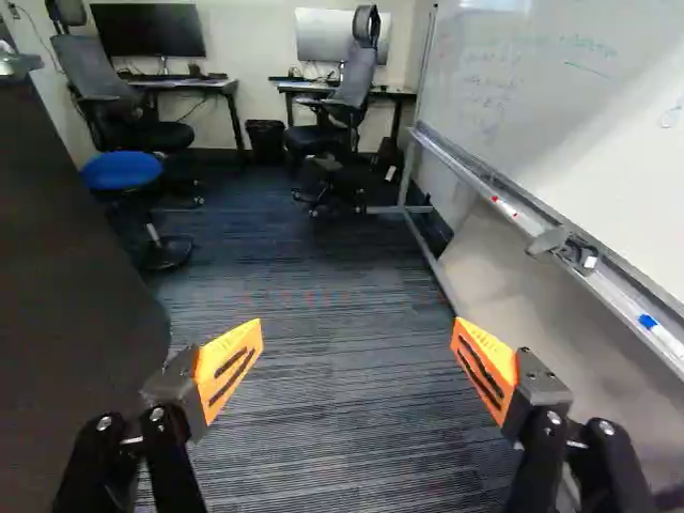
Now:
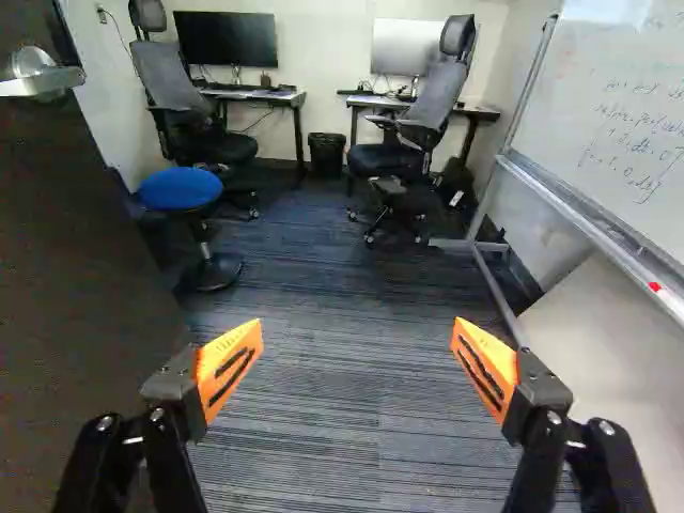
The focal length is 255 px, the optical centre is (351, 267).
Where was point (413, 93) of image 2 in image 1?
[340, 78]
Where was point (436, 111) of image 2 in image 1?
[356, 92]
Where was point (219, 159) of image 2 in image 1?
[155, 147]
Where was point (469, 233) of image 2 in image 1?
[399, 200]
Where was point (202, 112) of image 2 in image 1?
[132, 100]
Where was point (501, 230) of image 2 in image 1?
[427, 195]
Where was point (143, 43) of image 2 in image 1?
[64, 37]
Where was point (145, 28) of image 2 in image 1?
[64, 22]
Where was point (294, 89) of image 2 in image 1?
[225, 77]
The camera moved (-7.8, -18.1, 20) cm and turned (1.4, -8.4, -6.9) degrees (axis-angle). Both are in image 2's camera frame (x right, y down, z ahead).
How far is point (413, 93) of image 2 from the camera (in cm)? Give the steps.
In image 1: (340, 78)
Lens distortion: small
Without the rotation = (340, 78) rotated by (-1.4, 8.4, 6.9) degrees = (400, 88)
Disparity in x = 400 - 413 = -13 px
Pixels from centre = 400 - 351 = 49 px
Depth = (focal length * move right - pixels from centre * move ahead) / disparity = (255 * (-7.8) - 49 * 20) / (-13) = (-1989 - 980) / (-13) = -2969 / (-13) = 228.4 cm
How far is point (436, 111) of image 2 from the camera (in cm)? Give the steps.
In image 1: (356, 92)
Lens distortion: small
Without the rotation = (356, 92) rotated by (-1.4, 8.4, 6.9) degrees = (414, 102)
Disparity in x = 414 - 436 = -22 px
Pixels from centre = 414 - 351 = 63 px
Depth = (focal length * move right - pixels from centre * move ahead) / disparity = (255 * (-7.8) - 63 * 20) / (-22) = (-1989 - 1260) / (-22) = -3249 / (-22) = 147.7 cm
